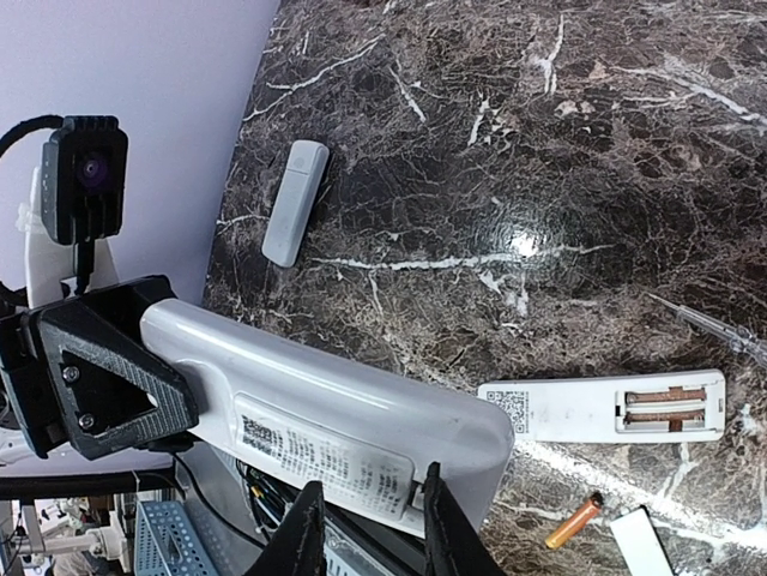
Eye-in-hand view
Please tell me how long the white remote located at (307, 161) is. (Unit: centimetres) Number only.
13.3
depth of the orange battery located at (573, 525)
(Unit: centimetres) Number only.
20.0
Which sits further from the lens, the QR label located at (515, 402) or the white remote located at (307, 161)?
white remote
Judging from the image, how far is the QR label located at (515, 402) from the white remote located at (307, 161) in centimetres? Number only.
30.5
